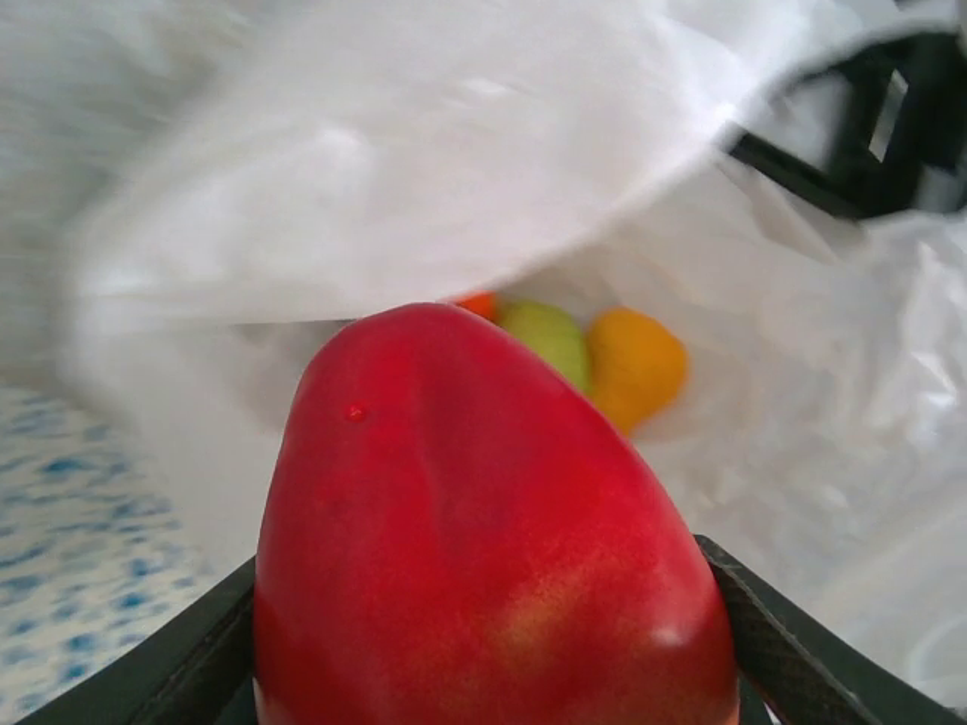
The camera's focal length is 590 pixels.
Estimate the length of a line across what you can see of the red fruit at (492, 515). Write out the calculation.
Actual size ≈ 5.3 cm
Opposite edges: (265, 515), (677, 515)
Size in the image = 677 - 265 = 412 px
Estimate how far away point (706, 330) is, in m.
0.35
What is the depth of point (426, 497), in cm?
7.2
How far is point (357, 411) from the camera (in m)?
0.08
